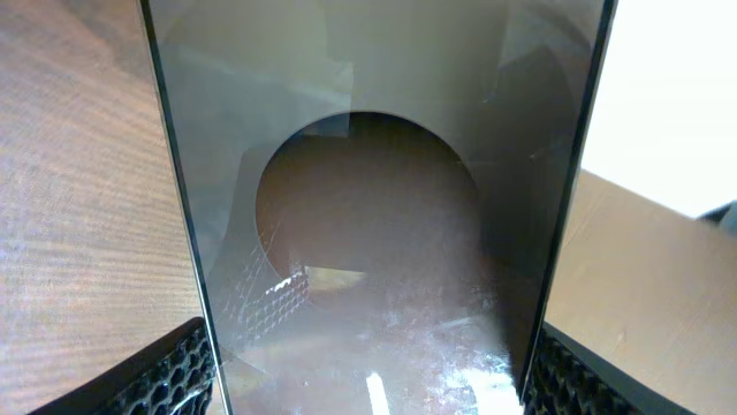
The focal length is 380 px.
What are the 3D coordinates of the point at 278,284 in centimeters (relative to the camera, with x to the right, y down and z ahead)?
(-2.1, 1.7, 8.4)

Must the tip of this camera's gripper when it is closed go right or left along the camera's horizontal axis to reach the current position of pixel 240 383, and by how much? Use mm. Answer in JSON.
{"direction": "left", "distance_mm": 32}

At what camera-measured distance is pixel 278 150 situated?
7.3 cm

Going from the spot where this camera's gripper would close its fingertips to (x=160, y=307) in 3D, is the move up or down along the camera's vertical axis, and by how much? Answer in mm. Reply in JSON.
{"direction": "down", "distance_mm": 24}

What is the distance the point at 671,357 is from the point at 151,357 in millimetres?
977

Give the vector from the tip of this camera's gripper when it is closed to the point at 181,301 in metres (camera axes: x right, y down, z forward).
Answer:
(-0.116, 0.024, 0.132)

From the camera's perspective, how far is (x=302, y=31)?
65mm

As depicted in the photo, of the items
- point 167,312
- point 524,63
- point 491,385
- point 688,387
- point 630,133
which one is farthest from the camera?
point 688,387

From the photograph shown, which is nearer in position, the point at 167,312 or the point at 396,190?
the point at 396,190

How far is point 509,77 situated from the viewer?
0.066m

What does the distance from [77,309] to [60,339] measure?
17 millimetres

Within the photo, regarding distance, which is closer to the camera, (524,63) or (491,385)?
(524,63)

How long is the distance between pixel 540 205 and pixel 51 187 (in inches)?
6.63

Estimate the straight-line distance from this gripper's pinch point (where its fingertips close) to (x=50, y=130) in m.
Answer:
0.133

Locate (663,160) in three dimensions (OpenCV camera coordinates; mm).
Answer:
(533, -86, 675)

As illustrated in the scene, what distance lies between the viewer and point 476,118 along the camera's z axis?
0.069m

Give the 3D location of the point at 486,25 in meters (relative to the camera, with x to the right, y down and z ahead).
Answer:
(0.019, -0.031, 0.063)

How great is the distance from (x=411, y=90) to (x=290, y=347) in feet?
0.212

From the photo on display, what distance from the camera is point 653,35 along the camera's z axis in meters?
0.444

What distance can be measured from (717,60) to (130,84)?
575mm

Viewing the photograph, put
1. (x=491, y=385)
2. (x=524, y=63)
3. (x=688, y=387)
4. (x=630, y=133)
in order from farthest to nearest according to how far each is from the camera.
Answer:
1. (x=688, y=387)
2. (x=630, y=133)
3. (x=491, y=385)
4. (x=524, y=63)

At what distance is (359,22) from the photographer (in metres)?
0.064

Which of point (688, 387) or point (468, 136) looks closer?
point (468, 136)

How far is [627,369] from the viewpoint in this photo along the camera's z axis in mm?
771

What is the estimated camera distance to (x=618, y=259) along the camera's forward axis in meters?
0.828

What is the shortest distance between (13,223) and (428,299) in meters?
0.155

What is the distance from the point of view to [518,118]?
69 mm
